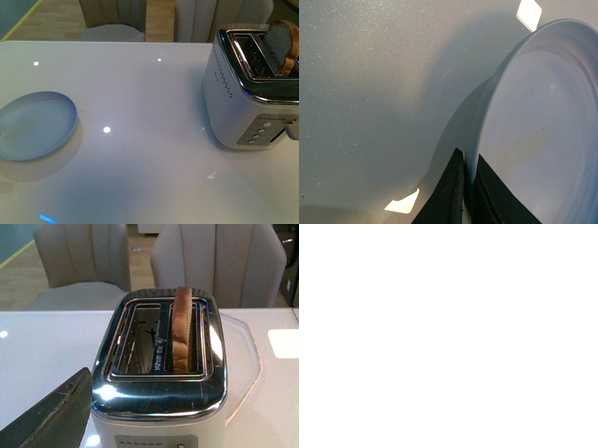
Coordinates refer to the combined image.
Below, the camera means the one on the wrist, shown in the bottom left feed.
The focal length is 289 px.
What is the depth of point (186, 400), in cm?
28.0
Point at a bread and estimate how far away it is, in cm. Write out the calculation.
Pixel: (183, 327)
Edges: (171, 330), (191, 330)
Size in the image = 191 − 171 = 20 px
Actual size ≈ 2.4 cm
Depth = focal length × actual size / size in the image = 289 × 2.4 / 20 = 34.7 cm
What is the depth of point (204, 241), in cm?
108.4
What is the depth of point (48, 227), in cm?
135.9
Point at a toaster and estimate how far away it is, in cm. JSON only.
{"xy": [162, 427], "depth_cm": 27.4}
